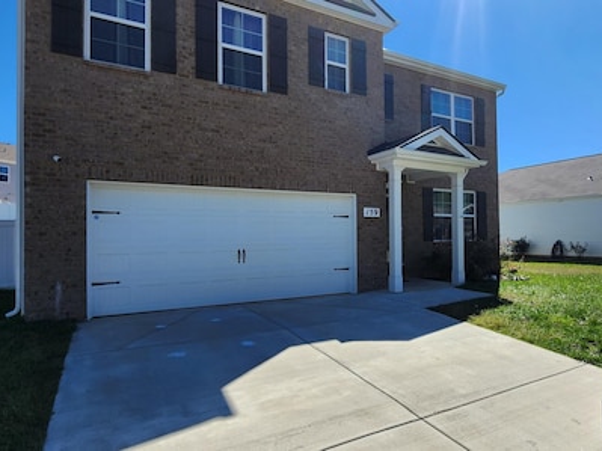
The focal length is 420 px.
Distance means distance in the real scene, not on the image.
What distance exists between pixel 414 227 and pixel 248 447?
9.75 metres

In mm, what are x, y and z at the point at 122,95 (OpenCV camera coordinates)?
(-3131, -2300, 7708)

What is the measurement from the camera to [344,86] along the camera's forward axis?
9.99 meters

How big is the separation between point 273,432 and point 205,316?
4.36 metres

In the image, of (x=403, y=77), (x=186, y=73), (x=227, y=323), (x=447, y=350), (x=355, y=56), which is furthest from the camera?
(x=403, y=77)

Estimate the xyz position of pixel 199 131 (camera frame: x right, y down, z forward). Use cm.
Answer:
(-192, -180, 830)

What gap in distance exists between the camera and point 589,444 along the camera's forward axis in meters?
3.08

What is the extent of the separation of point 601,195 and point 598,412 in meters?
20.0

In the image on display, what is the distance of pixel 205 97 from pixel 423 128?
6.60 metres

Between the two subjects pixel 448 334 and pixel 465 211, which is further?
pixel 465 211

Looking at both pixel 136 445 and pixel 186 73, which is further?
pixel 186 73

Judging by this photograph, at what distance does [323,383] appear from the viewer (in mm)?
4368

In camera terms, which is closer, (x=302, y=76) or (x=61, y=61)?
(x=61, y=61)

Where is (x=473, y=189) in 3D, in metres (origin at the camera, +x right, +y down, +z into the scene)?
(5.44, -1.14, 13.08)

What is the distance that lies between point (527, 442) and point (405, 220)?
29.7ft

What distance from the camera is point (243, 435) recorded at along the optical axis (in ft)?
11.0

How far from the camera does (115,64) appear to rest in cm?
773

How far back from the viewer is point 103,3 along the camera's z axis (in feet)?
25.2

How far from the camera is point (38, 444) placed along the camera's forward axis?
128 inches

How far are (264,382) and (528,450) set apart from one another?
2.48 meters

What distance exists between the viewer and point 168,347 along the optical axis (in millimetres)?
5683

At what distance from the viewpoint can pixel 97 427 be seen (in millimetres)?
3534

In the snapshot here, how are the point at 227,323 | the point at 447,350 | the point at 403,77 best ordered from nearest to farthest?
the point at 447,350
the point at 227,323
the point at 403,77
